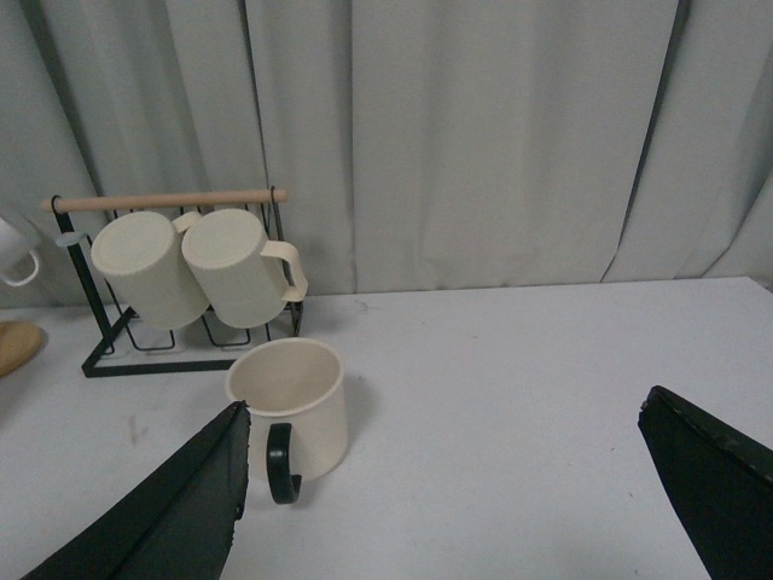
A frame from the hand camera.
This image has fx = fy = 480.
[request] Is the gap between the fingertips and the cup seen at (x=288, y=380) smaller than 600 millimeters?
[reply] yes
